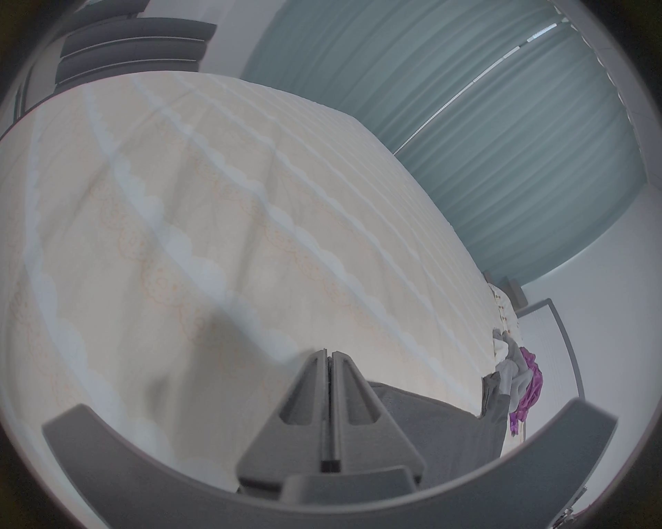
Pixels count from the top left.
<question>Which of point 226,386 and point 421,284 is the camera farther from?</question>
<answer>point 421,284</answer>
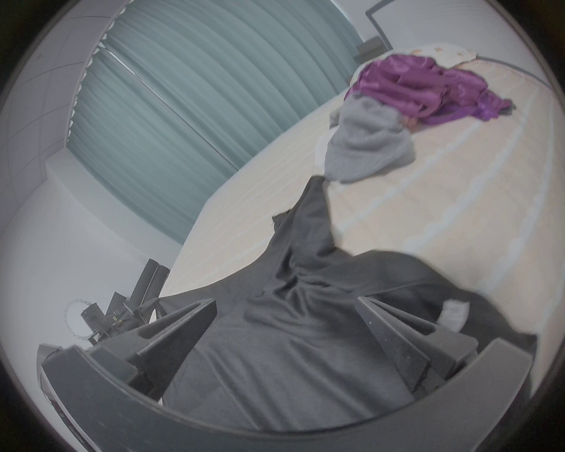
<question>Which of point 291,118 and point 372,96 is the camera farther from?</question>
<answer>point 291,118</answer>
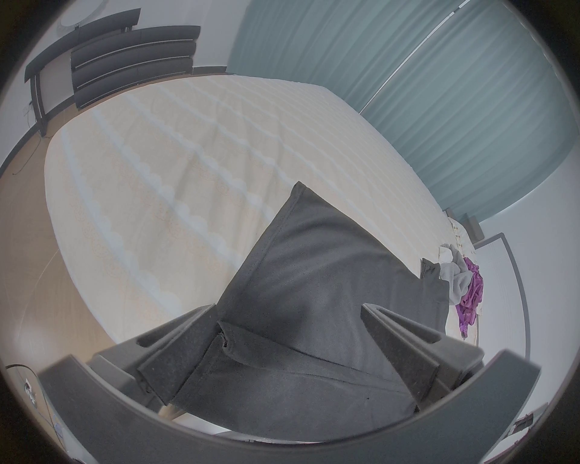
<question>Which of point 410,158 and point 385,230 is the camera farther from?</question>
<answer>point 410,158</answer>
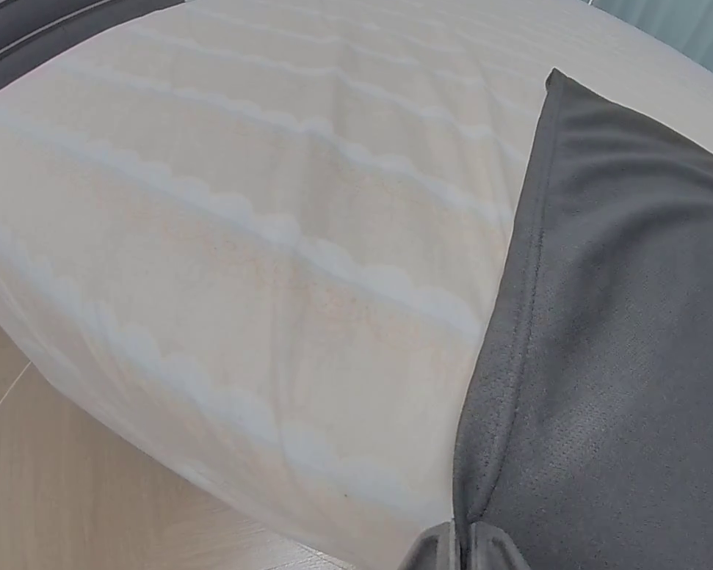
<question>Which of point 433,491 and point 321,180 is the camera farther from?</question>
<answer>point 321,180</answer>
